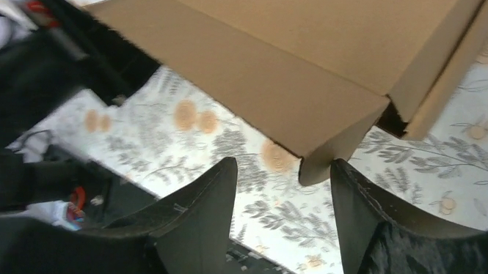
gripper pushed 43 millimetres where it points... still short of the box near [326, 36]? -> Yes
Would the tool's pointing direction hit within 20 millimetres of the box? -> No
